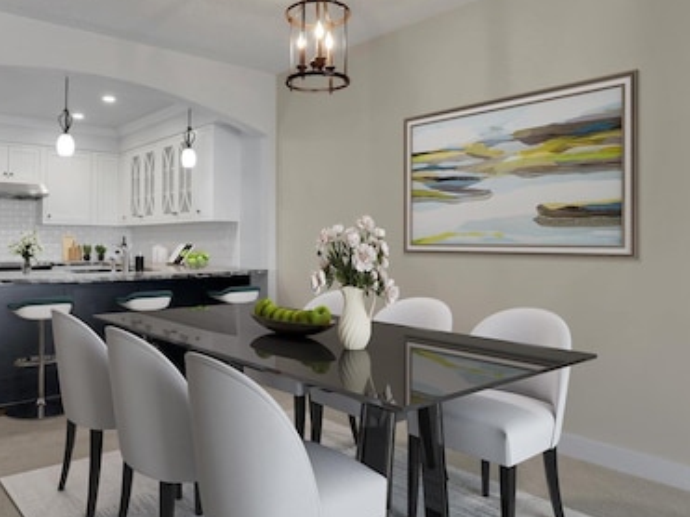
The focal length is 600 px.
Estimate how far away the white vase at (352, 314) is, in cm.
226.0
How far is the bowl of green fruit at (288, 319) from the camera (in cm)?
244.4
